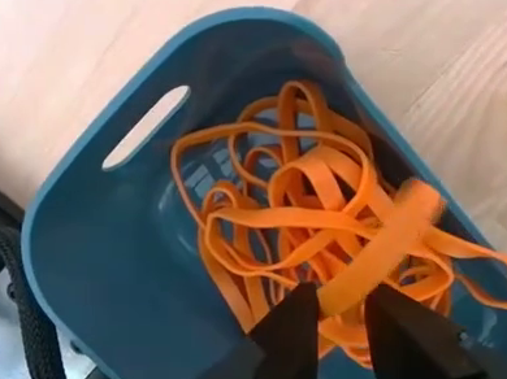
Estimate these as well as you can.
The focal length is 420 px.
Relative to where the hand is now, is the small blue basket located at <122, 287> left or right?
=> left
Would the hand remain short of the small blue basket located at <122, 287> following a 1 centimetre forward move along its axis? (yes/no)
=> yes
